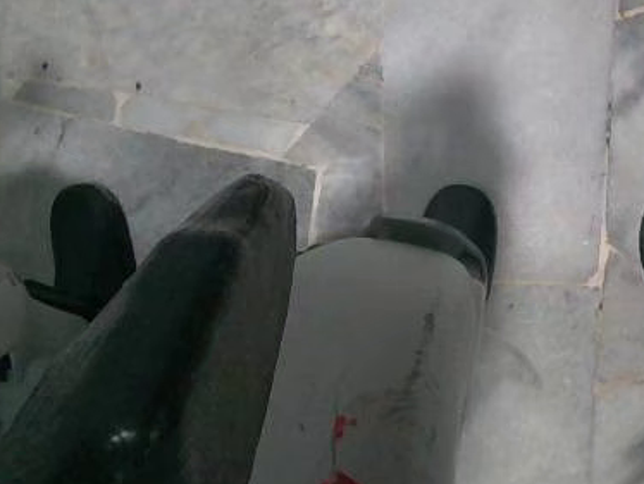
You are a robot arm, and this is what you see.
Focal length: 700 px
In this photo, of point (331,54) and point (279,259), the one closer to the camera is point (279,259).
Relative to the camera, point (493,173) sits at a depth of 620 mm.
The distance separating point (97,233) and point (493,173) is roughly 366 mm.
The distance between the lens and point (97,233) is 673 mm.
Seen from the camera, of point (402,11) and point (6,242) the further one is point (6,242).
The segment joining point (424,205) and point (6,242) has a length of 405 mm.
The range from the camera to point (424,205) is 634 mm.
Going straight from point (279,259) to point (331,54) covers 573 mm.
